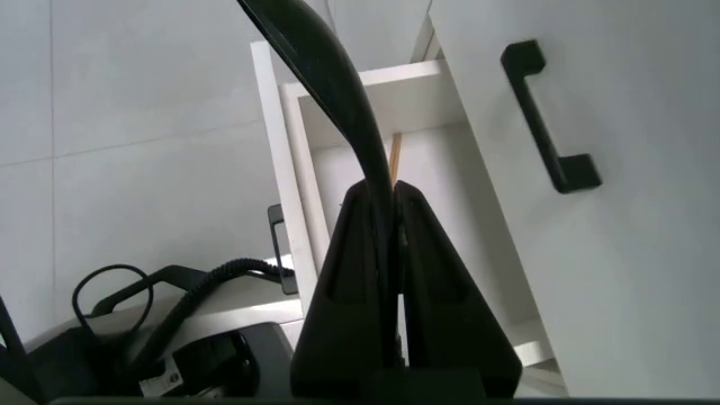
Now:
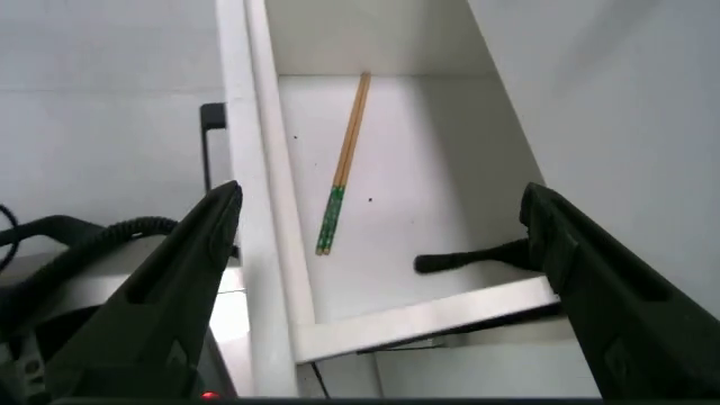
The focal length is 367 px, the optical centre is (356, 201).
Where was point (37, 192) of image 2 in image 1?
[145, 230]
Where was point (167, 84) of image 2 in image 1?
[227, 122]
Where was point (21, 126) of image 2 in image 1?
[123, 175]
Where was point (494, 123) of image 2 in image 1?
hidden
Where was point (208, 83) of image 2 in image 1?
[261, 115]
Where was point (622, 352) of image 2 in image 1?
on the gripper
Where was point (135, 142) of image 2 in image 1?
[209, 178]
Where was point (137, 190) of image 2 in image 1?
[218, 220]
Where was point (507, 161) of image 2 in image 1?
hidden
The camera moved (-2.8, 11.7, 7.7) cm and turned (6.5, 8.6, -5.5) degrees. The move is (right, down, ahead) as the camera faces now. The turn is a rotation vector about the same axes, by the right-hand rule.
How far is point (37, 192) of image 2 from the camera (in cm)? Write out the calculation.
In image 1: (145, 230)
Lens distortion: small
Corrected for the turn = (145, 230) rotated by (-6.5, -8.6, 5.5) degrees = (56, 252)
Parallax in y = 252 - 192 = 60 px
Pixels from centre = 252 - 201 = 51 px
Depth = (focal length · move down - pixels from centre · move ahead) / parallax = (367 · 11.7 - 51 · 7.7) / 60 = (4293.9 - 392.7) / 60 = 3901.2 / 60 = 65.0 cm
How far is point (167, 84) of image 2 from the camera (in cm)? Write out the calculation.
In image 1: (227, 122)
Lens distortion: small
Corrected for the turn = (227, 122) rotated by (-6.5, -8.6, 5.5) degrees = (171, 146)
Parallax in y = 146 - 84 = 62 px
Pixels from centre = 146 - 201 = -55 px
Depth = (focal length · move down - pixels from centre · move ahead) / parallax = (367 · 11.7 - (-55) · 7.7) / 62 = (4293.9 - (-423.5)) / 62 = 4717.4 / 62 = 76.1 cm
